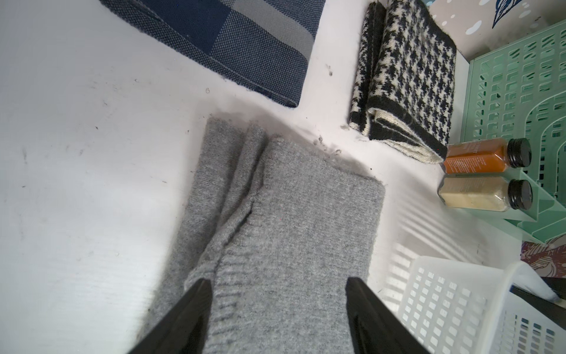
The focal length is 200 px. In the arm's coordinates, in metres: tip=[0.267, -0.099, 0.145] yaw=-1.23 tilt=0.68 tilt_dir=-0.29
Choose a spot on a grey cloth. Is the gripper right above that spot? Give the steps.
Grey cloth: at (287, 246)
Going straight down, the gripper lands at: (238, 242)
Error right in the image ≈ 0.050 m
Error up in the image ≈ -0.010 m
Image right, in the arm's axes = (cos(yaw), sin(yaw)) = (cos(-1.23), sin(-1.23)) = (0.334, -0.942)
Image up, in the arm's axes = (-sin(yaw), cos(yaw)) = (0.942, 0.334)
Move = error right * image right + error up * image up = 0.050 * (0.334, -0.942) + (-0.010) * (0.942, 0.334) = (0.007, -0.050) m
Goal = tip + move = (0.267, -0.099) + (0.007, -0.050) = (0.274, -0.149) m
Distance to move = sqrt(0.007^2 + (-0.050)^2) = 0.050 m
Lined up (within 0.02 m)? 0.050 >= 0.02, so no
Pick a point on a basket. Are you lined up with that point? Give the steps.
Basket: at (460, 311)
Going straight down, the gripper lands at: (238, 242)
Error right in the image ≈ 0.246 m
Error up in the image ≈ -0.089 m
Image right, in the arm's axes = (cos(yaw), sin(yaw)) = (cos(-1.23), sin(-1.23)) = (0.334, -0.942)
Image up, in the arm's axes = (-sin(yaw), cos(yaw)) = (0.942, 0.334)
Move = error right * image right + error up * image up = 0.246 * (0.334, -0.942) + (-0.089) * (0.942, 0.334) = (-0.002, -0.261) m
Goal = tip + move = (0.267, -0.099) + (-0.002, -0.261) = (0.265, -0.360) m
Distance to move = sqrt((-0.002)^2 + (-0.261)^2) = 0.261 m
Lined up (within 0.02 m)? 0.261 >= 0.02, so no
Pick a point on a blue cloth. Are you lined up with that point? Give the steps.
Blue cloth: at (250, 39)
Going straight down, the gripper lands at: (238, 242)
Error right in the image ≈ 0.020 m
Error up in the image ≈ 0.196 m
Image right, in the arm's axes = (cos(yaw), sin(yaw)) = (cos(-1.23), sin(-1.23)) = (0.334, -0.942)
Image up, in the arm's axes = (-sin(yaw), cos(yaw)) = (0.942, 0.334)
Move = error right * image right + error up * image up = 0.020 * (0.334, -0.942) + 0.196 * (0.942, 0.334) = (0.191, 0.047) m
Goal = tip + move = (0.267, -0.099) + (0.191, 0.047) = (0.458, -0.052) m
Distance to move = sqrt(0.191^2 + 0.047^2) = 0.197 m
Lined up (within 0.02 m)? 0.197 >= 0.02, so no
